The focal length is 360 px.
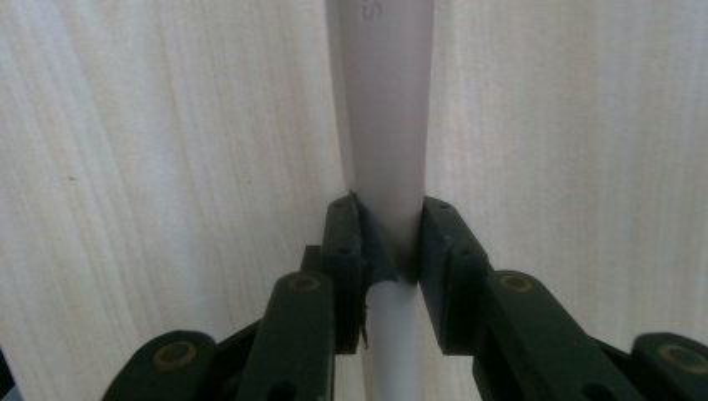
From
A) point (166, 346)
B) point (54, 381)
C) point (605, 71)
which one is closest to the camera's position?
point (166, 346)

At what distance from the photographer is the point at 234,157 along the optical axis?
11.1cm

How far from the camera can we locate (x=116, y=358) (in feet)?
0.426

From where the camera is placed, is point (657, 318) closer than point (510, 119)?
No

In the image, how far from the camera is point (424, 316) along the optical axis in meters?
0.114

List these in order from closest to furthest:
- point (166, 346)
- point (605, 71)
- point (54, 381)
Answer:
point (166, 346) → point (605, 71) → point (54, 381)

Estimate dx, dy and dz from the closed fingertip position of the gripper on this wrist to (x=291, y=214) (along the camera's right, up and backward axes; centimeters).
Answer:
(-2.9, 0.4, -0.5)

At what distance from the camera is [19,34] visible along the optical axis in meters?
0.099

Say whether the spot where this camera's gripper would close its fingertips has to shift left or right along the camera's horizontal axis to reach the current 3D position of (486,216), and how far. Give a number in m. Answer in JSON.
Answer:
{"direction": "right", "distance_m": 0.036}

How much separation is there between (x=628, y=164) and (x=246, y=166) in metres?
0.125

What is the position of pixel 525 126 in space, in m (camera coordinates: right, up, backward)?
(0.054, 0.024, -0.114)

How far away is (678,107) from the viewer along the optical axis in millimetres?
115

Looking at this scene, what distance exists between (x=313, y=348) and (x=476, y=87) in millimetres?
90

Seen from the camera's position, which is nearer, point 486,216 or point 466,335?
point 466,335

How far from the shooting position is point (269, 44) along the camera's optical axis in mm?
103

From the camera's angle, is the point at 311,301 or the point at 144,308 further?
the point at 144,308

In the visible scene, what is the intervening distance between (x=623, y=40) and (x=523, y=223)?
0.062 m

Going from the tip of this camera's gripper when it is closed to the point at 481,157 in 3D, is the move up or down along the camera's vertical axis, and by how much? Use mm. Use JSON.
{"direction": "up", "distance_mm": 22}

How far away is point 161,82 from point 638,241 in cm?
16.6

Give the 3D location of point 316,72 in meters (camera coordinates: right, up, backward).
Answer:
(-0.011, 0.038, -0.106)

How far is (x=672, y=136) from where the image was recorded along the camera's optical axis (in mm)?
118

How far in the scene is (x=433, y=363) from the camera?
0.409ft

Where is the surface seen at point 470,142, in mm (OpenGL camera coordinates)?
(37, 19, -114)

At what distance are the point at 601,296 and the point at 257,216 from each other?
0.128 meters

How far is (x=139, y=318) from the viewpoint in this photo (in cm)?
12.6

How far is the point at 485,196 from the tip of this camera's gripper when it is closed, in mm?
37
